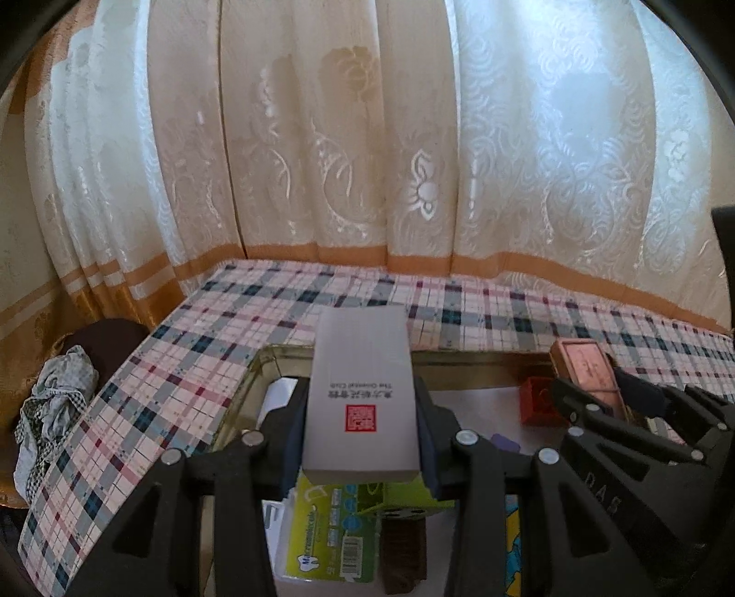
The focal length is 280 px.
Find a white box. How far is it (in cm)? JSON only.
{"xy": [361, 395], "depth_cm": 10.1}
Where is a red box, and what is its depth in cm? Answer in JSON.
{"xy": [539, 404], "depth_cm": 16.3}
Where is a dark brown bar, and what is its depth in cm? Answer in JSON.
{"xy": [405, 550], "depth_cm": 10.8}
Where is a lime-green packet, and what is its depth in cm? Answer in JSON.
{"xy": [326, 545], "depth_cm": 10.3}
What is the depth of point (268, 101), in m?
0.257
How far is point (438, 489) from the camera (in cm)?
6.4
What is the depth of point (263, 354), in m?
0.193
